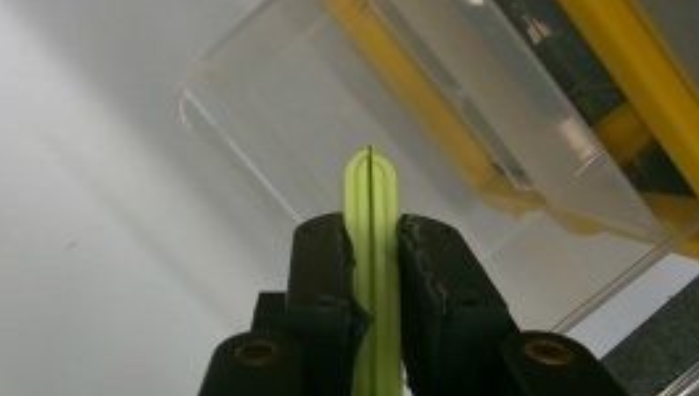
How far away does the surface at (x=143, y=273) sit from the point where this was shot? I'd estimate 34.0 cm.
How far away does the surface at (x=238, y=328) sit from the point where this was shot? I'd estimate 34.9 cm.
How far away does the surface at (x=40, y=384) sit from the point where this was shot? I'd estimate 33.9 cm.
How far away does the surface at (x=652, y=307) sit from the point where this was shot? I'd estimate 37.1 cm.
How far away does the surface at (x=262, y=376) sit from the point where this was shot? I'd estimate 6.4 cm.
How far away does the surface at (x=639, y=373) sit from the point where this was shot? I'd estimate 116.2 cm.
